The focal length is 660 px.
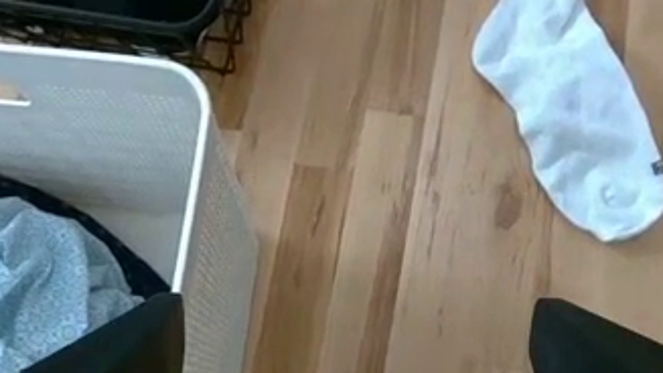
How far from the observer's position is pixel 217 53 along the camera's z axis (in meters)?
0.520

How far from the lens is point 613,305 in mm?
442

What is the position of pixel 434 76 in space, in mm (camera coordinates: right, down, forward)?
(77, -82, 502)

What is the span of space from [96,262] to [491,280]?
0.859ft

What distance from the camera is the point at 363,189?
0.479m

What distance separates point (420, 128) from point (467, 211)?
7.1 cm

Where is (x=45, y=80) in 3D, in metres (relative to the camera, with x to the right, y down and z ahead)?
(-0.130, -0.048, 0.294)

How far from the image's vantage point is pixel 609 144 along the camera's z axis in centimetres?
46.0

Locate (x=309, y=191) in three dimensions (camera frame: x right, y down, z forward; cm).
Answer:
(-1.7, 0.4, 48.1)

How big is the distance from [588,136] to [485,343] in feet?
0.522

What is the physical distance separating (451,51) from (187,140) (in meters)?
0.251

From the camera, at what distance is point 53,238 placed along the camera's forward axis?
1.195 feet

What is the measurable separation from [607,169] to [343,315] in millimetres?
207

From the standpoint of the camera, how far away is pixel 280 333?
451mm

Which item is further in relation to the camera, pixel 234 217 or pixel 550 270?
pixel 550 270

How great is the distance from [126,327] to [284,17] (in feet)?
1.525

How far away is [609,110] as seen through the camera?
46.4 centimetres

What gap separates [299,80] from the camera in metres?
0.509

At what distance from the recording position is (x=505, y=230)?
1.518 feet

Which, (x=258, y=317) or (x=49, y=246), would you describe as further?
(x=258, y=317)

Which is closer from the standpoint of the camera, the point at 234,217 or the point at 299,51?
the point at 234,217
